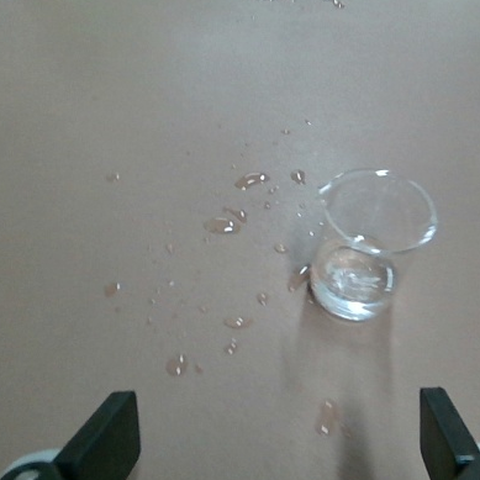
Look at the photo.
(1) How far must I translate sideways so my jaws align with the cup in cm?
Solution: right: 3.7
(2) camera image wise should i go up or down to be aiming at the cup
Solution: up
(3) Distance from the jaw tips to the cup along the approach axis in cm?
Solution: 6.1
